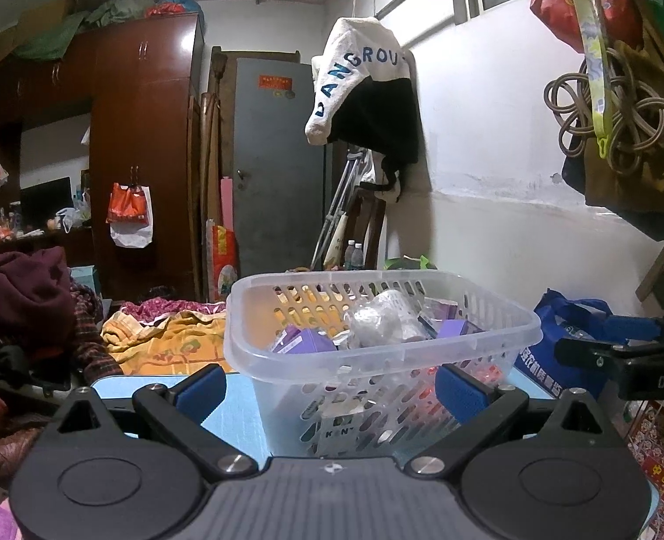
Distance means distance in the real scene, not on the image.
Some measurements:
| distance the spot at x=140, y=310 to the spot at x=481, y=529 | 133 centimeters |
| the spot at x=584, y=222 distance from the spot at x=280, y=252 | 240 centimeters |
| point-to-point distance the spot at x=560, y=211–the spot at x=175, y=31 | 262 centimeters |
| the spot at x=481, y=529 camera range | 4 centimeters |
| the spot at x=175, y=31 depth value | 175 centimeters |
